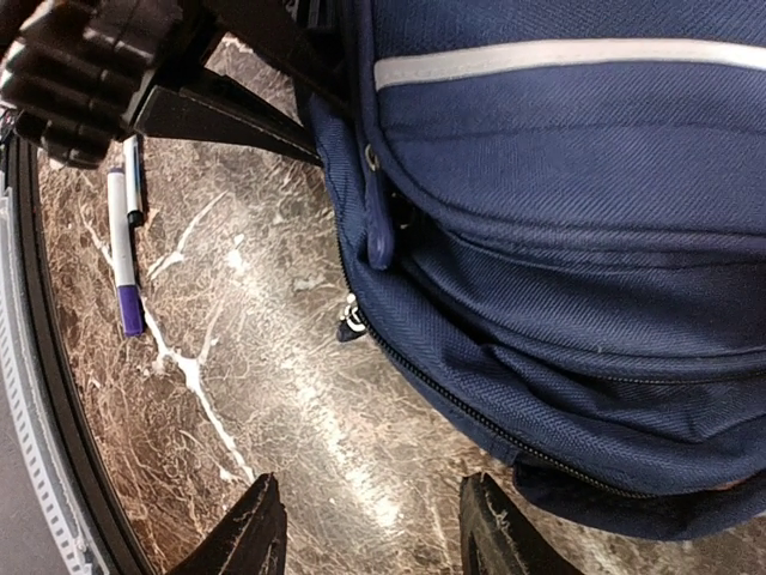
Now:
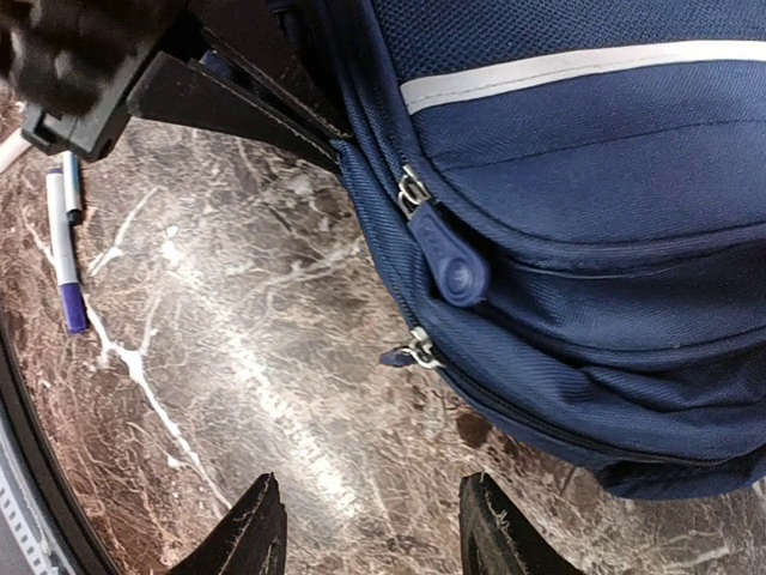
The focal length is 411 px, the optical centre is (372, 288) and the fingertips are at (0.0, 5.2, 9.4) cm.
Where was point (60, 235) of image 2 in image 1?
[119, 236]
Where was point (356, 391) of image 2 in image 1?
[425, 417]
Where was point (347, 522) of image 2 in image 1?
[403, 549]
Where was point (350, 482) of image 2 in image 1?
[410, 509]
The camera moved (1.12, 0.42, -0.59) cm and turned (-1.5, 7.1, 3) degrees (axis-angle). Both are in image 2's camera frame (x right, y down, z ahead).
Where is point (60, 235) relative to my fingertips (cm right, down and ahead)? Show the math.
In image 1: (119, 236)
Lens distortion: too large to triangulate
Depth by eye ≈ 21.2 cm
Right of the camera ≈ -20.3 cm
Down from the camera ≈ -3.4 cm
From the fingertips = (right, down, depth) - fingertips = (-20.3, -3.4, 21.2) - (0.0, 5.2, 9.4) = (-20.3, -8.6, 11.8) cm
Between the fingers? no
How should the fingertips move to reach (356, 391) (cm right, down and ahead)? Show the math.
In image 1: (425, 417)
Lens distortion: too large to triangulate
Depth by eye ≈ 17.2 cm
Right of the camera = (x - centre x) · depth / focal length = (356 - 372) · 17.2 / 411 = -0.7 cm
Down from the camera = (y - centre y) · depth / focal length = (391 - 288) · 17.2 / 411 = 4.3 cm
From the fingertips = (right, down, depth) - fingertips = (-0.7, 4.3, 17.2) - (0.0, 5.2, 9.4) = (-0.7, -0.9, 7.8) cm
Between the fingers? no
